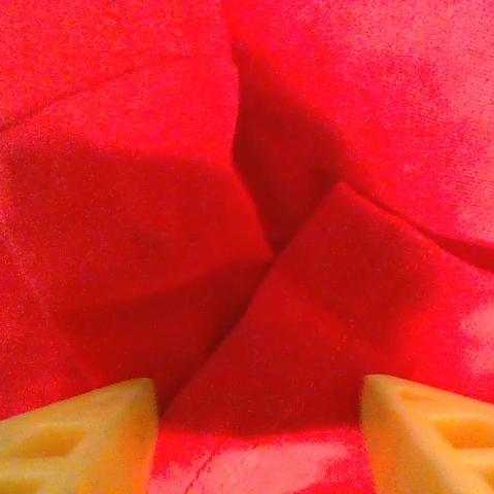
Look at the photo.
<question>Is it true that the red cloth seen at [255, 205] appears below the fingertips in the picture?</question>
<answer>no</answer>
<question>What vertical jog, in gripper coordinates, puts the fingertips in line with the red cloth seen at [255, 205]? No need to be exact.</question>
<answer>up by 4cm</answer>
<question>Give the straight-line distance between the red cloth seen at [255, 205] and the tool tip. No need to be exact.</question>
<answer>approx. 4cm</answer>
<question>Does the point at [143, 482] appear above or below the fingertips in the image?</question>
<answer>below</answer>
